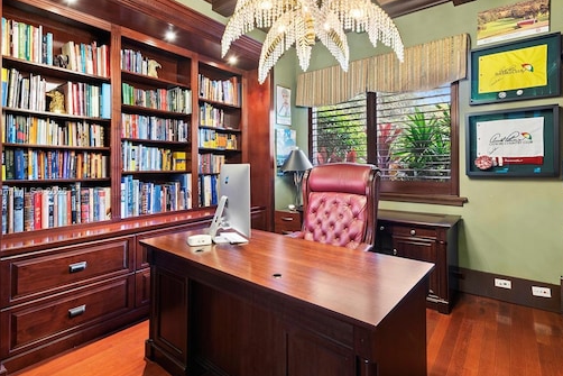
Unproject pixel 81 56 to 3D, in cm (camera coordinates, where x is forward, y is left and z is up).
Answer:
(249, 152, 99)

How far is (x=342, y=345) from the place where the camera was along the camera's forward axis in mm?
1083

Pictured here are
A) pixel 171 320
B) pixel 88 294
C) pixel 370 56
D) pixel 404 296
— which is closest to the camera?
pixel 404 296

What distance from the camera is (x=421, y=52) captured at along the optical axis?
3.13 m

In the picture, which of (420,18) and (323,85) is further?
(323,85)

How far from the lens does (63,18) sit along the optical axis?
2.47m

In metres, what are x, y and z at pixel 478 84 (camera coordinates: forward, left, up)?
(2.89, -1.75, 0.91)

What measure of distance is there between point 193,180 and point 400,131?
219cm

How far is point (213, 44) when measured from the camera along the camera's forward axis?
309 centimetres

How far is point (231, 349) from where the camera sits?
166 cm

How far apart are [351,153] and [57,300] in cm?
304

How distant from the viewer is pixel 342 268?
4.78 feet

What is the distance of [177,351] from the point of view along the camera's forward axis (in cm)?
184

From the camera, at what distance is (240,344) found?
1.61m

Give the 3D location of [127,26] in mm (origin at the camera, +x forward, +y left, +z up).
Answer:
(2672, 1255, 1314)

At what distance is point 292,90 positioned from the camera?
4.11 meters

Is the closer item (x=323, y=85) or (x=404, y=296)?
(x=404, y=296)

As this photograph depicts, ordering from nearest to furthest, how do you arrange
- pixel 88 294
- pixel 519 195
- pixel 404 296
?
pixel 404 296 → pixel 88 294 → pixel 519 195

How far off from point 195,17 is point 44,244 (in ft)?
6.93

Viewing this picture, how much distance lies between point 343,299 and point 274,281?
0.31 meters

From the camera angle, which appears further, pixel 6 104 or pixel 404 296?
pixel 6 104

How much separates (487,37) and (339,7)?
185 centimetres

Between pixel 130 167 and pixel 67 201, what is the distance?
574 mm
